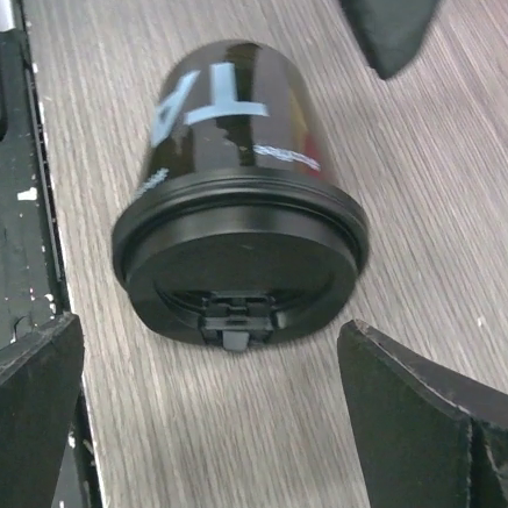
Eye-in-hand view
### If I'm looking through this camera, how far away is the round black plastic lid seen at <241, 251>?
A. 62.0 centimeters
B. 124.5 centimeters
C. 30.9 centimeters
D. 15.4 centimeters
D. 15.4 centimeters

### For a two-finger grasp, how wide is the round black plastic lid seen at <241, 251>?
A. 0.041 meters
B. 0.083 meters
B. 0.083 meters

